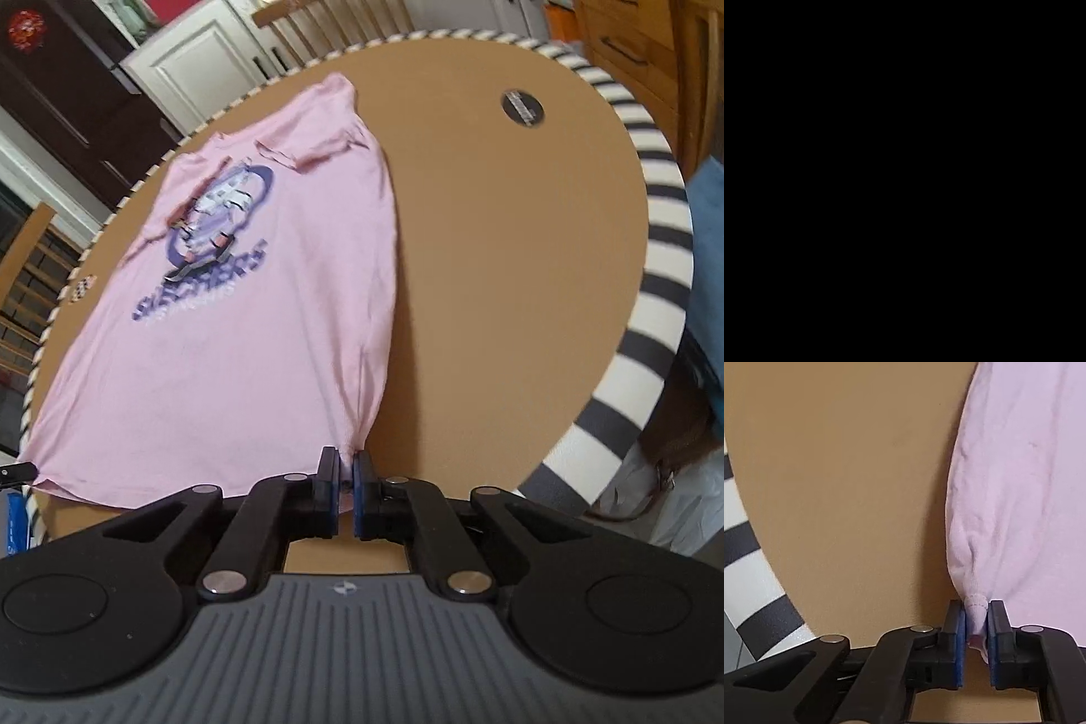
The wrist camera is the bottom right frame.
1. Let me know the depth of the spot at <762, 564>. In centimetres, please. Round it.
21 centimetres
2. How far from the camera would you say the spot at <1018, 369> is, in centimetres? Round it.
29 centimetres
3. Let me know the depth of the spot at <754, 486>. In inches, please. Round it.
9 inches
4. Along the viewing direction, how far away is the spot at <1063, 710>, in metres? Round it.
0.06 metres
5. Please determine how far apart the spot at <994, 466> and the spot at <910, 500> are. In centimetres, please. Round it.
5 centimetres
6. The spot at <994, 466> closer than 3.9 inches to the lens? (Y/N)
N
